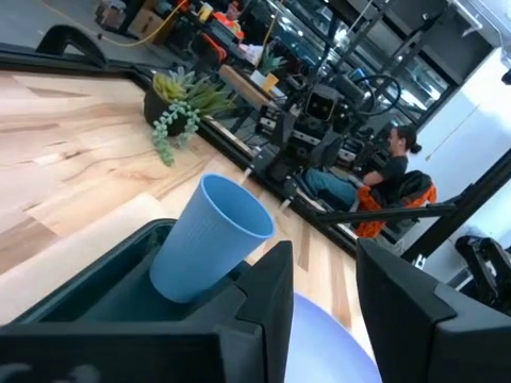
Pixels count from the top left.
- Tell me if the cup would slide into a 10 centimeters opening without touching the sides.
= yes
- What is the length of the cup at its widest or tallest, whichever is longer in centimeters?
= 12.2
